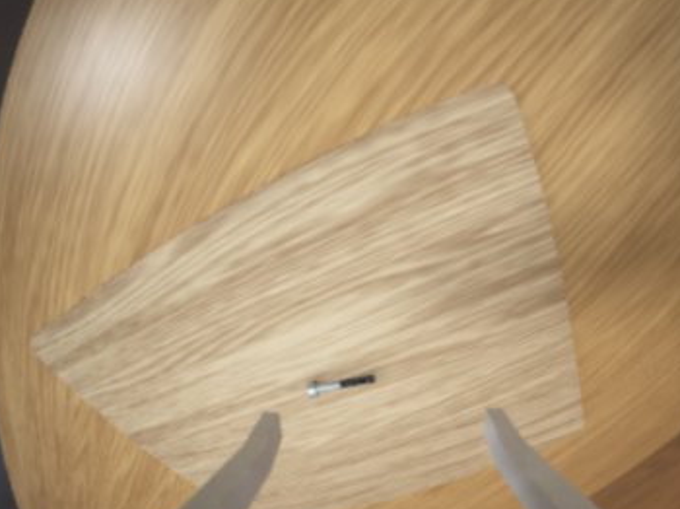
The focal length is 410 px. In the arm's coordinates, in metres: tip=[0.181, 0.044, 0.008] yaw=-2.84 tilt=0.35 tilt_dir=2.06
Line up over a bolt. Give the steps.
Bolt: at (337, 383)
Going straight down, the gripper lands at: (368, 278)
Offset right in the image ≈ -0.023 m
Offset up in the image ≈ -0.073 m
Image right, in the arm's axes = (cos(yaw), sin(yaw)) = (cos(-2.84), sin(-2.84)) = (-0.955, -0.297)
Image up, in the arm's axes = (-sin(yaw), cos(yaw)) = (0.297, -0.955)
Move = offset right * image right + offset up * image up = -0.023 * (-0.955, -0.297) + (-0.073) * (0.297, -0.955) = (0.000, 0.077) m
Goal = tip + move = (0.181, 0.044) + (0.000, 0.077) = (0.181, 0.121) m
Length of the move = sqrt(0.000^2 + 0.077^2) = 0.077 m
Lined up before the move (within 0.02 m)? 0.077 >= 0.02, so no
